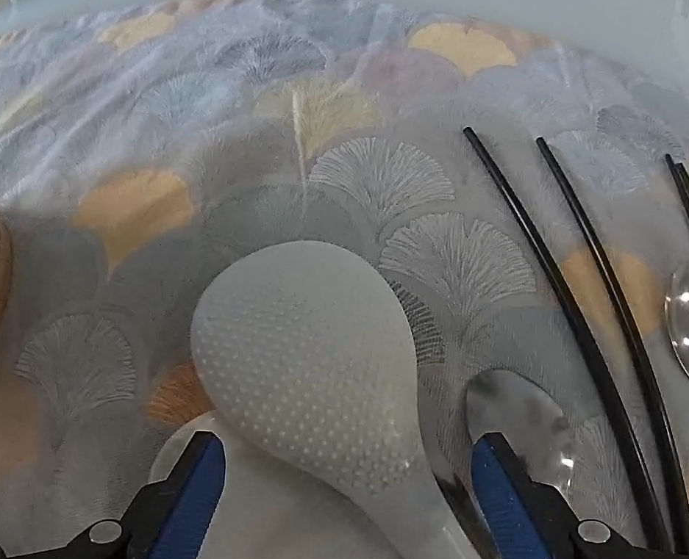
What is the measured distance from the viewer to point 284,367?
0.403 feet

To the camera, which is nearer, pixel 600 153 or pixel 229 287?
pixel 229 287

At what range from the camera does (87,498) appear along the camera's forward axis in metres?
0.121

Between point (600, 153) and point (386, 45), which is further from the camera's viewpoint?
point (386, 45)

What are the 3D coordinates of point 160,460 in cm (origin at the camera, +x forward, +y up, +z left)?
(12.2, -5.4, 5.6)

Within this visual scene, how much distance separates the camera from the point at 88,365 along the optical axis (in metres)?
0.142

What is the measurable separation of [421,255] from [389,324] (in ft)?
0.127

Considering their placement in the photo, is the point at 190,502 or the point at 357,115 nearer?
the point at 190,502

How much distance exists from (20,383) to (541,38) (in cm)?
31.1

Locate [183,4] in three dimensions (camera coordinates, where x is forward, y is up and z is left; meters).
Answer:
(0.242, 0.181, 0.102)

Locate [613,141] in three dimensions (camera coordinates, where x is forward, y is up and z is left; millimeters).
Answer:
(188, 71, -132)

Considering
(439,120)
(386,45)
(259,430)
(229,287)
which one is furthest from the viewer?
(386,45)

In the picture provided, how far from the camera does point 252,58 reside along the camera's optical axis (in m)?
0.209

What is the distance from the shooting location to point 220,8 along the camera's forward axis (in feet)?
0.771

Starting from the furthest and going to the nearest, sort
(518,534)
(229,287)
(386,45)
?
1. (386,45)
2. (229,287)
3. (518,534)

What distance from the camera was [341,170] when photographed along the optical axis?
0.177 m

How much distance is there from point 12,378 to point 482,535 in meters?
0.179

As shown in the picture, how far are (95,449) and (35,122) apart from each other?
0.611ft

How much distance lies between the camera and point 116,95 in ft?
0.666

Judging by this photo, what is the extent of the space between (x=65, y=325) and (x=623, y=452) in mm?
209

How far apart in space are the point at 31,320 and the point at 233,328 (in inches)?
3.73

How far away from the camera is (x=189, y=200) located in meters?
0.171

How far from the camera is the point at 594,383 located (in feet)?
0.456
